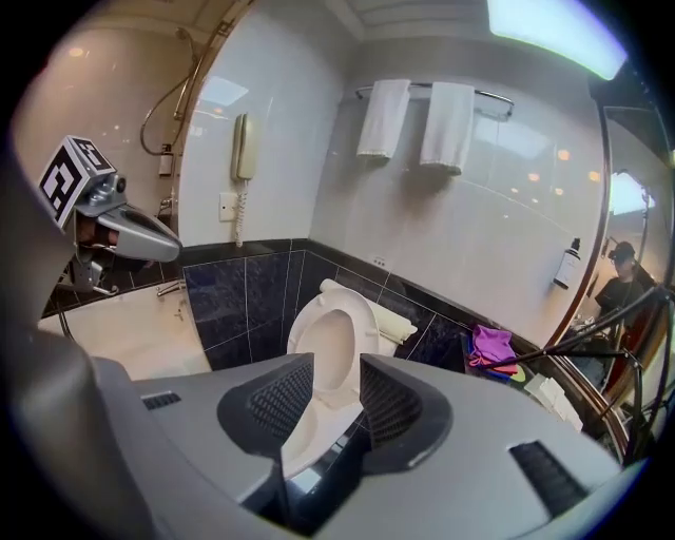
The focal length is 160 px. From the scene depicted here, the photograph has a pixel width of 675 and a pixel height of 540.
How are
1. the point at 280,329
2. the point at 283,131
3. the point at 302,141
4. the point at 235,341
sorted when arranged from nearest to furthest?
the point at 283,131 < the point at 302,141 < the point at 235,341 < the point at 280,329

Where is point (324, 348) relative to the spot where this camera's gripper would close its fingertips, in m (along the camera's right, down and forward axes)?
(-0.047, 0.230, 0.470)

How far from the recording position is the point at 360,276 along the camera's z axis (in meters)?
0.696

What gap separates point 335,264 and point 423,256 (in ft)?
1.277

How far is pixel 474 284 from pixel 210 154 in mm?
931

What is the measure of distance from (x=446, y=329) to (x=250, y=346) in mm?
964

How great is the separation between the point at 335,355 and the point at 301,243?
0.559 meters

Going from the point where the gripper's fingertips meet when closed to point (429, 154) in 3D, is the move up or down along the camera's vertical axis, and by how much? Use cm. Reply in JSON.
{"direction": "up", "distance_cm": 41.7}

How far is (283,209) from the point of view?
0.631 meters

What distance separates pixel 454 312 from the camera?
501 mm

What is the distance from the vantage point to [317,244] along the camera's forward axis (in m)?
0.794

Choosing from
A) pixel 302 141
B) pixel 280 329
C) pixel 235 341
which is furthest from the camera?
pixel 280 329

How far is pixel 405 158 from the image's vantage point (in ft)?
1.594

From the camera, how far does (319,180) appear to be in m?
0.710

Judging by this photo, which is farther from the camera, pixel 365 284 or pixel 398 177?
pixel 365 284

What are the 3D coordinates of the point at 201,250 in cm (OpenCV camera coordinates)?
(-44.5, -7.9, 42.4)

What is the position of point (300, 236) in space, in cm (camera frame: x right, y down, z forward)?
(-19.4, -19.2, 77.9)

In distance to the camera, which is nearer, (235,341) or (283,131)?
(283,131)

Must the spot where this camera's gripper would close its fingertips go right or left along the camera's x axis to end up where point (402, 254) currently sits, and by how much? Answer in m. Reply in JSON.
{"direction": "right", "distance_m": 0.249}

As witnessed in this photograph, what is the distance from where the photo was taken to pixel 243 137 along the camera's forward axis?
0.335m

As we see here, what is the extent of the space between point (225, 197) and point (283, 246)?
336 millimetres

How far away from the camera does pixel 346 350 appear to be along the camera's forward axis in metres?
0.528

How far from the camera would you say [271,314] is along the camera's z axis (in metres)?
0.836

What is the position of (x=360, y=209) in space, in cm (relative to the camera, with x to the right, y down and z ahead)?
(9.0, -27.3, 63.3)

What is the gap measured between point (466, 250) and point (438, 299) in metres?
0.198

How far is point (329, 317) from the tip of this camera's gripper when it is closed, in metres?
0.461
